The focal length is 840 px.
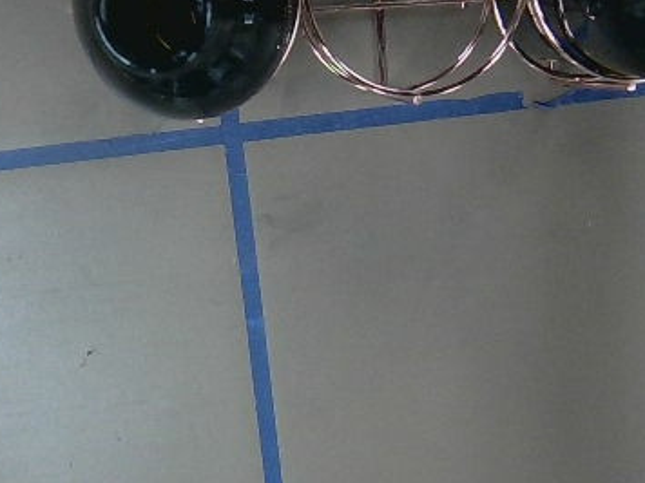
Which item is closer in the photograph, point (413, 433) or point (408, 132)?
point (408, 132)

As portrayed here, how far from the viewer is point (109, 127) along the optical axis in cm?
43.5

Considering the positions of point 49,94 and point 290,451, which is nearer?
point 49,94

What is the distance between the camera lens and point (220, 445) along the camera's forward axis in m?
0.471

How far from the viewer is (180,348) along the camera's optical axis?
459 millimetres

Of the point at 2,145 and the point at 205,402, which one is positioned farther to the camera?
the point at 205,402

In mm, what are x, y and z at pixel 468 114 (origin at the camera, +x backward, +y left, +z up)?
(-445, -76, 66)

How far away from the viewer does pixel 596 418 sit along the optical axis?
0.482 m

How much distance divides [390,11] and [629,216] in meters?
0.170

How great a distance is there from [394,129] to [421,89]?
2.6 cm

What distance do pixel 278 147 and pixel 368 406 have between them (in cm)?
15.4

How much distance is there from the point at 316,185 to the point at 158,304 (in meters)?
0.108

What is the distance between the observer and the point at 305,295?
458 mm

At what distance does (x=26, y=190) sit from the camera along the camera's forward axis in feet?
1.439

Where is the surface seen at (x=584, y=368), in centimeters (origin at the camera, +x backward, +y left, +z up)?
(-47.6, -14.8, -7.2)

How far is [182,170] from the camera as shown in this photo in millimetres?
442

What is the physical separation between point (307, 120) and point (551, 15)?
0.501 ft

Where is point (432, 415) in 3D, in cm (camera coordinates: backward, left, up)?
(-47.5, -6.2, -9.9)

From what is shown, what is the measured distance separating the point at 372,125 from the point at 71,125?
0.513 ft

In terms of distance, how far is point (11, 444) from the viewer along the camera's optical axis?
464 mm

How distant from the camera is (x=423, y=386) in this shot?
1.548 ft
